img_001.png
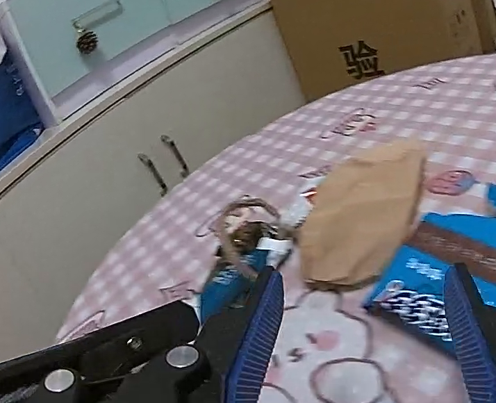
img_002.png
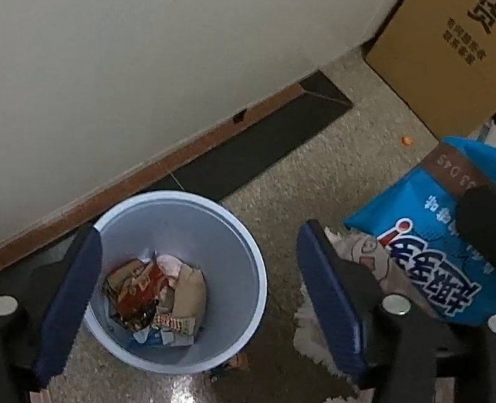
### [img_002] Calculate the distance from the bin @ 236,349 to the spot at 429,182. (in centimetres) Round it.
39 centimetres

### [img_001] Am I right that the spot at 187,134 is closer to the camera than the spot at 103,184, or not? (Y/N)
N

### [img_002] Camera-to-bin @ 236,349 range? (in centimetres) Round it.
46 centimetres

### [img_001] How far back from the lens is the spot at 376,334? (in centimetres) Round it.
19 centimetres

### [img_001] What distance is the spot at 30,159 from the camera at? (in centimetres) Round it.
72 centimetres

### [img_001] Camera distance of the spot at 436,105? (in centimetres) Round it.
34 centimetres

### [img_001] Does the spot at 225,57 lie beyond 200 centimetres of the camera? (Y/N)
N

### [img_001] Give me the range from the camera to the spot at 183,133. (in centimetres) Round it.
96 centimetres

